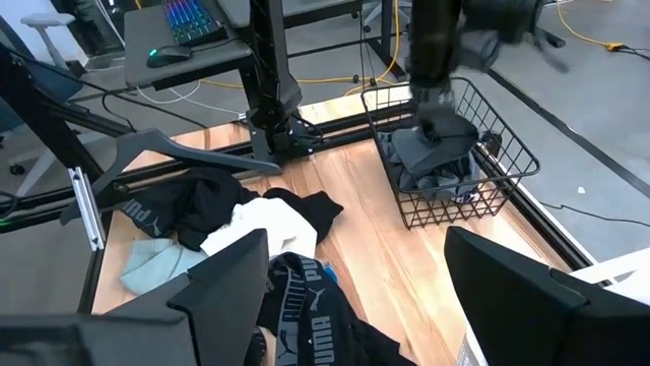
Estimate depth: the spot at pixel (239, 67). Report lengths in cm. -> From the lens, the spot at pixel (239, 67) is about 102 cm away.
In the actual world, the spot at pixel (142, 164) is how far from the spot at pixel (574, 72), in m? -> The segment joining the spot at pixel (142, 164) and the spot at pixel (574, 72) has a length of 2.91 m.
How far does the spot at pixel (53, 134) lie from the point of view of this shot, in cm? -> The spot at pixel (53, 134) sits 54 cm from the camera.
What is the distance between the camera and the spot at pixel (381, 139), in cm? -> The spot at pixel (381, 139) has a depth from the camera of 64 cm.
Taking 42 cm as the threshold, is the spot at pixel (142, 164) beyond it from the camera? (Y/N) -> Y
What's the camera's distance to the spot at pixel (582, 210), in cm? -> The spot at pixel (582, 210) sits 158 cm from the camera.
